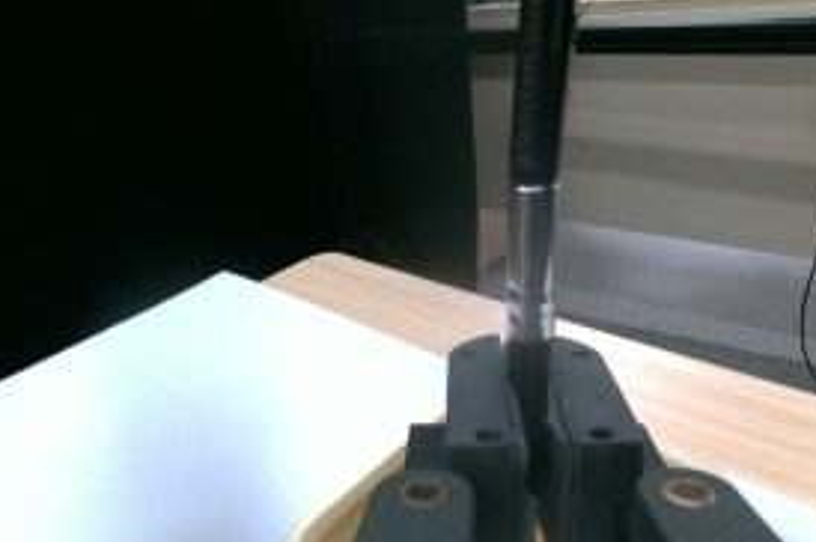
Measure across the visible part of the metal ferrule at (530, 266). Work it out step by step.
Actual size ≈ 2.1 cm
Opposite edges: (528, 341), (534, 186)
Apparent size = sqrt((534 - 528)^2 + (341 - 186)^2) = 155 px
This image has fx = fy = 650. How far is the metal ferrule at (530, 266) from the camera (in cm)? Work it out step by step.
Distance from the camera = focal length * actual size / apparent size = 650 * 2.1 / 155 = 8.8 cm
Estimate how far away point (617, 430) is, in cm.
7.9
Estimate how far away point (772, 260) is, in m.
1.366
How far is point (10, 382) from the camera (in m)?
0.438
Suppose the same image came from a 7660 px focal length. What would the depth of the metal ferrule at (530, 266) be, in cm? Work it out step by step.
Distance from the camera = focal length * actual size / apparent size = 7660 * 2.1 / 155 = 103.8 cm
